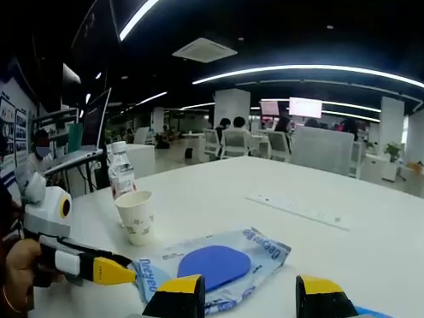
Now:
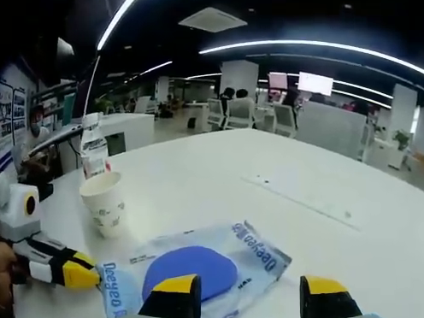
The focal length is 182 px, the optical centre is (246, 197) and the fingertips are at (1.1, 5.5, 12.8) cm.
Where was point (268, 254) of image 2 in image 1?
[273, 246]
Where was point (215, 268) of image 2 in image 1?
[233, 260]
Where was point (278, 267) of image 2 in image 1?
[281, 255]
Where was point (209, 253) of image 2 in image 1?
[228, 250]
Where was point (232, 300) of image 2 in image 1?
[248, 281]
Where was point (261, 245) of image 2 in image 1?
[267, 242]
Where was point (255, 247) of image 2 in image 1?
[262, 243]
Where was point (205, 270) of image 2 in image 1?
[225, 262]
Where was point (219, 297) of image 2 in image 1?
[239, 279]
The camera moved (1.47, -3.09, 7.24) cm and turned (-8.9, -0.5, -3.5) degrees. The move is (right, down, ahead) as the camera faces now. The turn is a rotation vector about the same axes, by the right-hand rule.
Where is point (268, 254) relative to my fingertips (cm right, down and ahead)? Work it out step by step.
In image 1: (273, 246)
Lens distortion: small
Without the rotation = (273, 246) rotated by (8.9, 0.5, 3.5) degrees = (272, 218)
Shift in y = 218 - 254 = -36 px
Pixels from centre = 218 - 197 = 21 px
Depth = (focal length * move down - pixels from centre * move ahead) / shift = (182 * (-3.09) - 21 * 7.24) / (-36) = (-562.38 - 152.04) / (-36) = -714.42 / (-36) = 19.8 cm
Right of the camera: about 2.5 cm
Down from the camera: about 6.5 cm
From the fingertips = (right, down, depth) - fingertips = (2.5, 6.5, 19.8) - (1.1, 5.5, 12.8) = (1.4, 1.0, 7.0) cm
Is that point where the fingertips would close? no
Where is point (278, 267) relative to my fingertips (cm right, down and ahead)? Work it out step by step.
In image 1: (281, 255)
Lens distortion: small
Without the rotation = (281, 255) rotated by (8.9, 0.5, 3.5) degrees = (279, 227)
Shift in y = 227 - 267 = -40 px
Pixels from centre = 227 - 197 = 30 px
Depth = (focal length * move down - pixels from centre * move ahead) / shift = (182 * (-3.09) - 30 * 7.24) / (-40) = (-562.38 - 217.2) / (-40) = -779.58 / (-40) = 19.5 cm
Right of the camera: about 3.6 cm
Down from the camera: about 8.0 cm
From the fingertips = (right, down, depth) - fingertips = (3.6, 8.0, 19.5) - (1.1, 5.5, 12.8) = (2.5, 2.5, 6.7) cm
Is that point where the fingertips would close? no
